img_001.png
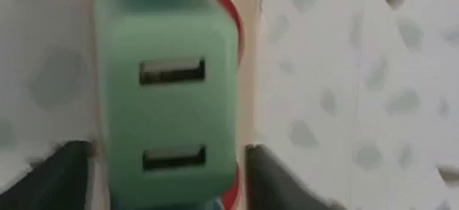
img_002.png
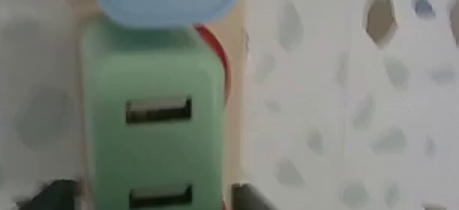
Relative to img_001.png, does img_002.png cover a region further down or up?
up
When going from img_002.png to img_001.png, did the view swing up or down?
down
